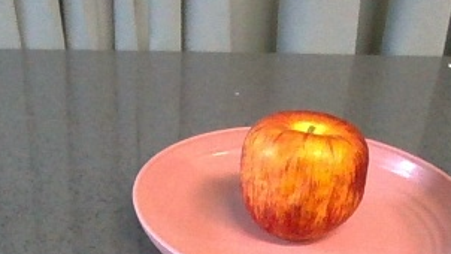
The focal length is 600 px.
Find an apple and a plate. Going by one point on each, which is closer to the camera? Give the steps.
Apple: at (302, 168), depth ≈ 30.0 cm
Plate: at (412, 235), depth ≈ 34.3 cm
Compare the depths: 30.0 < 34.3
Closer to the camera: apple
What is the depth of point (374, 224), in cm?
35.5
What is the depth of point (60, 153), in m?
0.452
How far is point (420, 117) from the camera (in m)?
0.541
